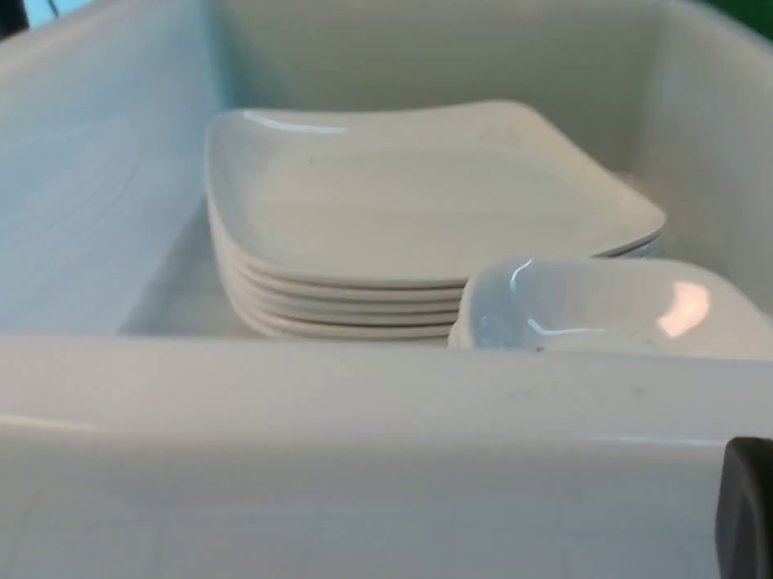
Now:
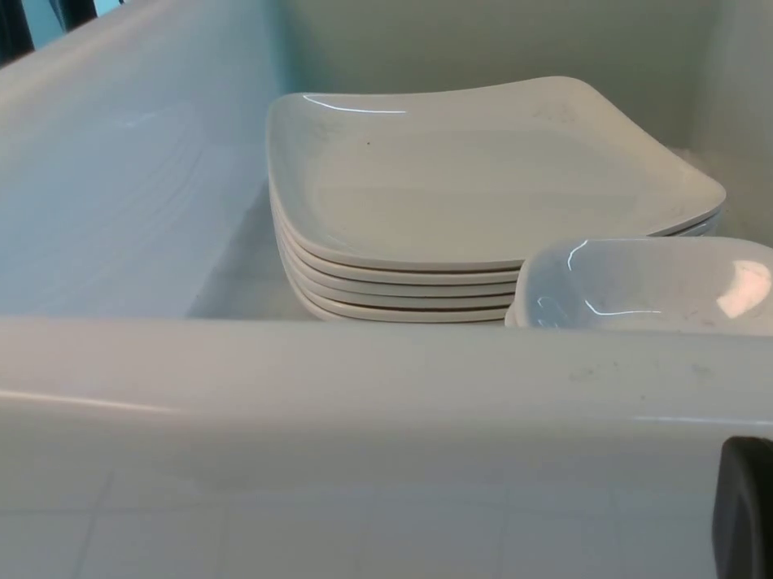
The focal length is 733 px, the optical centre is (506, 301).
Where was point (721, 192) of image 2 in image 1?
[661, 215]
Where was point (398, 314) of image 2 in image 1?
[340, 332]
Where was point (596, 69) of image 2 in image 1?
[541, 94]
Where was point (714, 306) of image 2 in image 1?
[655, 325]
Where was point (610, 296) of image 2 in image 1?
[554, 315]
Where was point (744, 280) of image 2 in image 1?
[684, 301]
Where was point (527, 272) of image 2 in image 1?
[471, 291]
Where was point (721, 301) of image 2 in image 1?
[662, 321]
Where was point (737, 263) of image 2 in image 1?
[677, 285]
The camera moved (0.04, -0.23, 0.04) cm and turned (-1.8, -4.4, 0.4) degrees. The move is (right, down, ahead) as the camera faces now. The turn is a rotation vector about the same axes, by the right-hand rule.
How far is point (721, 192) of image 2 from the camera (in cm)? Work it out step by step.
In image 1: (661, 215)
Lens distortion: small
With the camera's turn undone = (661, 215) rotated by (1.8, 4.4, -0.4) degrees = (721, 188)
Disparity in y = 188 − 192 = -4 px, too small to triangulate
Depth ≈ 39.2 cm
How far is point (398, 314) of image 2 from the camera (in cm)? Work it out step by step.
In image 1: (340, 332)
Lens distortion: small
With the camera's turn undone = (340, 332) rotated by (1.8, 4.4, -0.4) degrees = (399, 310)
Disparity in y = 310 − 314 = -4 px, too small to triangulate
Depth ≈ 34.6 cm
